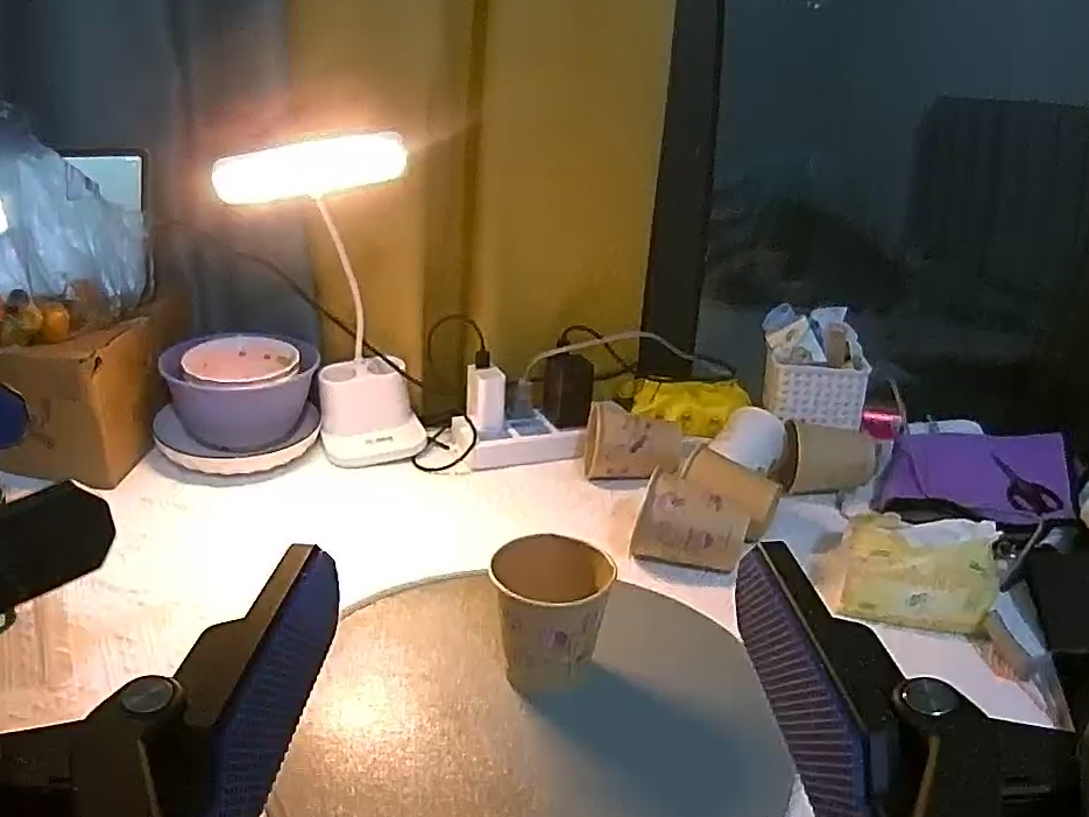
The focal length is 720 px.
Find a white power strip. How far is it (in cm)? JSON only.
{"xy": [513, 445], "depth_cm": 68.9}
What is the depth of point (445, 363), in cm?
74.7
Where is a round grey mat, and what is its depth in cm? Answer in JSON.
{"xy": [500, 775], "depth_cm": 34.0}
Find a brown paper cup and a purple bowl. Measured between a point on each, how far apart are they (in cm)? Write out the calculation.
Brown paper cup: pixel (553, 612), depth ≈ 36.5 cm
Purple bowl: pixel (237, 391), depth ≈ 61.3 cm
Difference across the image ≈ 30.2 cm
Depth difference = 61.3 - 36.5 = 24.8 cm
Distance = √(difference across the image² + depth difference²) = √(30.2² + 24.8²) = 39.1 cm
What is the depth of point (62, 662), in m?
0.36
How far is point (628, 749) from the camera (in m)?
0.36
